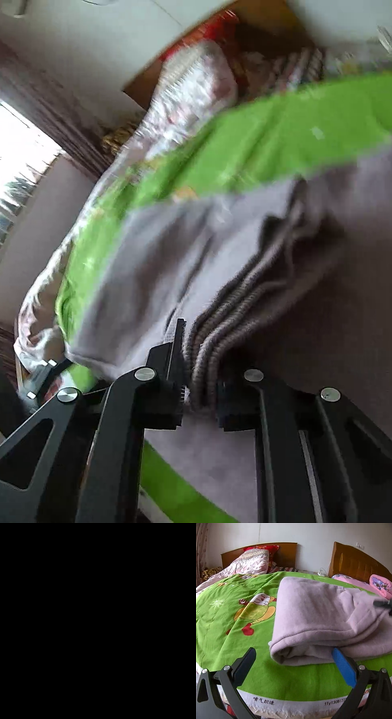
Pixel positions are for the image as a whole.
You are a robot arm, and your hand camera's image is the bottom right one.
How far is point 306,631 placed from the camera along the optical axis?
0.301 ft

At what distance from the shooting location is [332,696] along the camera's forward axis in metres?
0.081

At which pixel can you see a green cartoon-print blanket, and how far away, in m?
(219,621), 0.160 m

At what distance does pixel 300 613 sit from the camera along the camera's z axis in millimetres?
111

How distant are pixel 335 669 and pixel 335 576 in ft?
4.811

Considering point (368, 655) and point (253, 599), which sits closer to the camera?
point (368, 655)

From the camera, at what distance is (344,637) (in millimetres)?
96

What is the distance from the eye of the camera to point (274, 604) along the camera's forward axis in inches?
8.44

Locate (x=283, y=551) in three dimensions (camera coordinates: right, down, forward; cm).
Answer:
(-18.2, -114.1, 119.7)

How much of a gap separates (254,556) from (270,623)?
4.031ft

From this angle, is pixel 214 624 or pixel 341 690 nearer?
pixel 341 690

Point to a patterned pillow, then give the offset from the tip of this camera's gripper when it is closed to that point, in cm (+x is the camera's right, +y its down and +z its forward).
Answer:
[252,560], offset (-51.8, -79.5, 77.8)

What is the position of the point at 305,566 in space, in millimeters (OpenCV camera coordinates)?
(196, -947, 1410)

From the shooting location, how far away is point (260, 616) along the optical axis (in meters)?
0.180

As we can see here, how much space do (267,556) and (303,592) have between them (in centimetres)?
117.2

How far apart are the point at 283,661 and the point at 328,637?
0.063 m

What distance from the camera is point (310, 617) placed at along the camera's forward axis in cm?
10.8

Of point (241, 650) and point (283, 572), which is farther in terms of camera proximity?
point (283, 572)

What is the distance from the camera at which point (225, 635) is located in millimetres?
139
